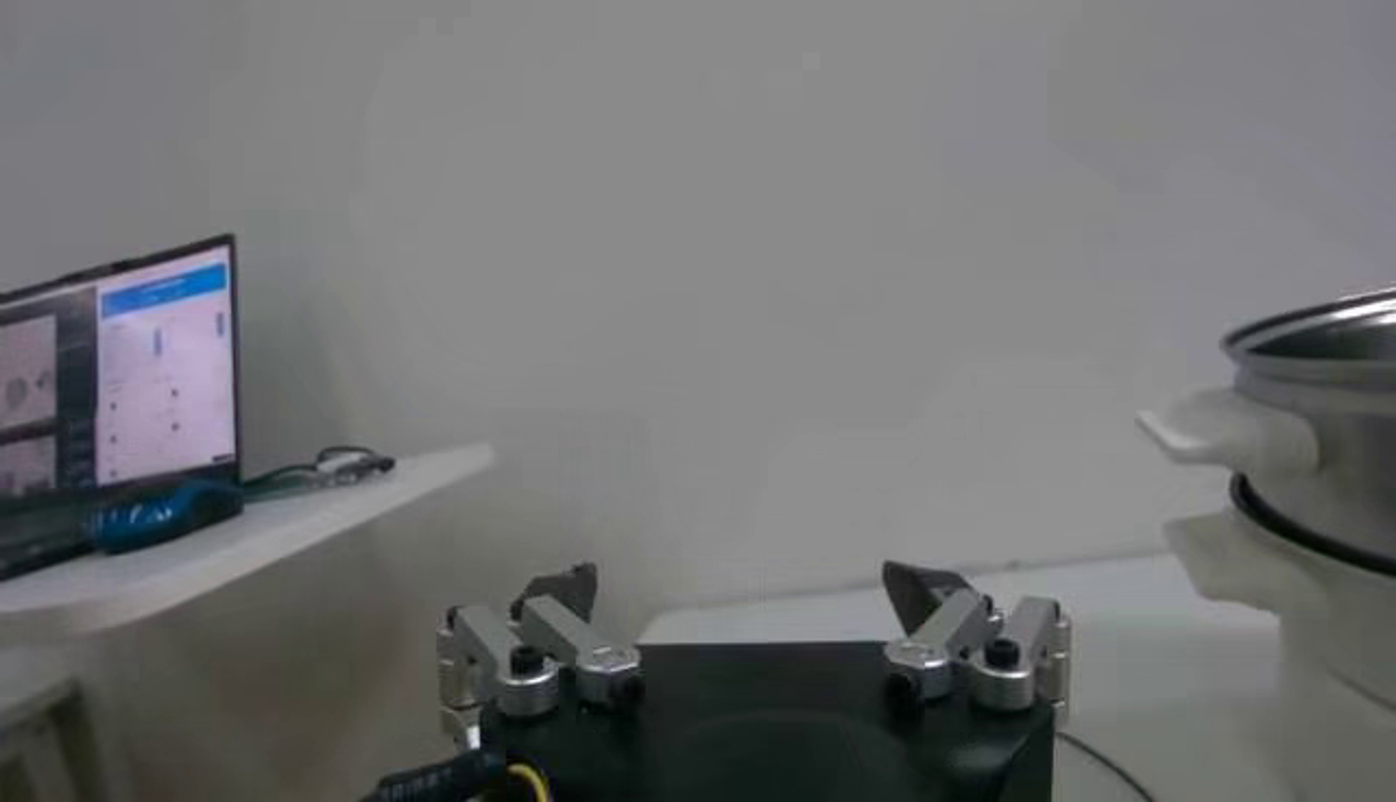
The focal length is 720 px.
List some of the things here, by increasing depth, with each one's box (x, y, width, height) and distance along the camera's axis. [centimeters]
white cooking pot: [1139, 290, 257, 279]; 26.2 cm
white cooking pot: [1165, 510, 231, 290]; 28.9 cm
laptop: [0, 235, 240, 343]; 73.6 cm

